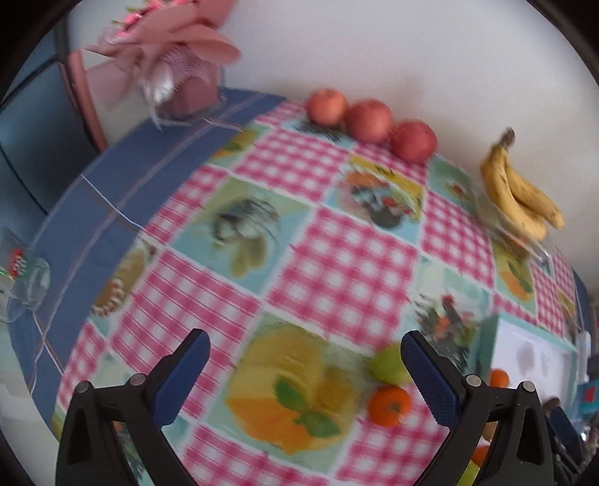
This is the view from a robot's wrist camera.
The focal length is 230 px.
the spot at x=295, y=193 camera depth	26 cm
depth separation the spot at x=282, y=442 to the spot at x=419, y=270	8 cm
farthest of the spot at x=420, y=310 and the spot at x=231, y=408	The spot at x=420, y=310
